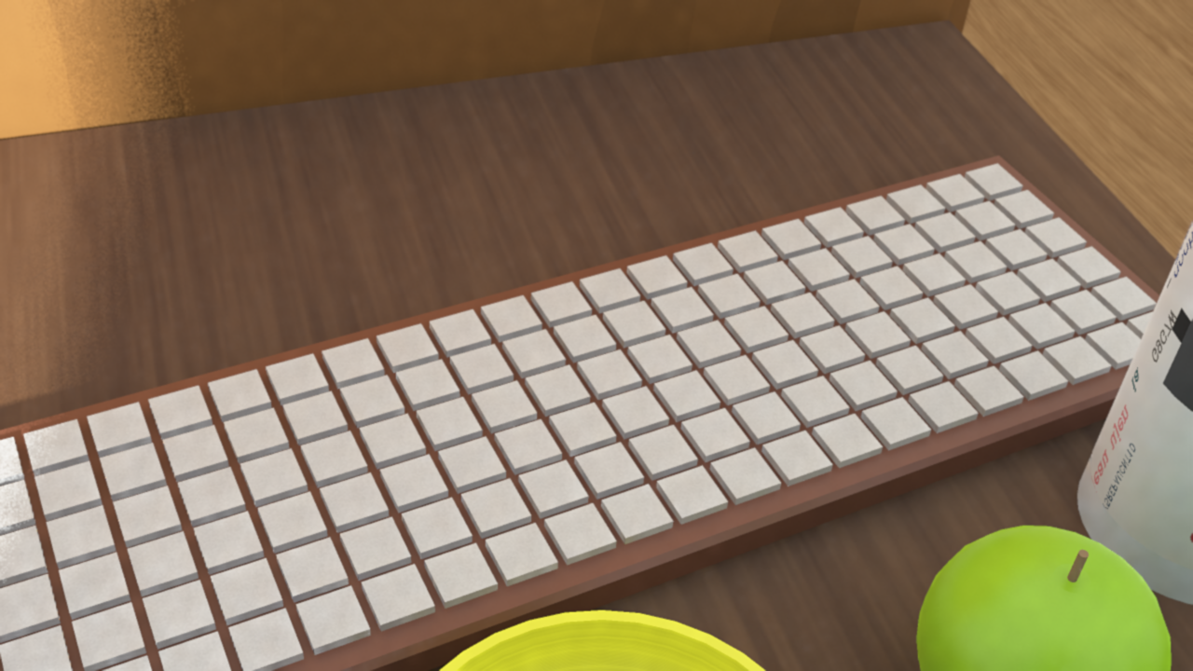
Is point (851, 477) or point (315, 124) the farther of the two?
point (315, 124)

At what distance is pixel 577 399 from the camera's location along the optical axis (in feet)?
1.48

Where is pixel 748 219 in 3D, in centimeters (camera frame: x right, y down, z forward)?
(6.1, -4.6, 55.4)

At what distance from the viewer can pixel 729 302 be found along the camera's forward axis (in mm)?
491

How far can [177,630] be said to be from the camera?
1.245 feet

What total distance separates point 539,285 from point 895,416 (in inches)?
5.23

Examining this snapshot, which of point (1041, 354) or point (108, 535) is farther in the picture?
point (1041, 354)

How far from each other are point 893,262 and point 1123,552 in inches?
5.46

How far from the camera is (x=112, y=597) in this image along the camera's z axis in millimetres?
386

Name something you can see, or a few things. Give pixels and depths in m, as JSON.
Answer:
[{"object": "keyboard", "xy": [559, 437], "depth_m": 0.442}]

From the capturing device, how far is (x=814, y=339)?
47.9 centimetres

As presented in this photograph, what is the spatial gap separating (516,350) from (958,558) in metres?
0.16

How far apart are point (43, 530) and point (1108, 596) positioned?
0.30 m

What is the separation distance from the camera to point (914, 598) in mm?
421

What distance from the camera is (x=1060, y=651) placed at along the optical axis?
344mm

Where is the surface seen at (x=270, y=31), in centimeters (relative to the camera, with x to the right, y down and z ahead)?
(-13.5, -12.6, 57.6)

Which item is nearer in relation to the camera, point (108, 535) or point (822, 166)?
point (108, 535)

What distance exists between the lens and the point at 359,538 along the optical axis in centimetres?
40.6
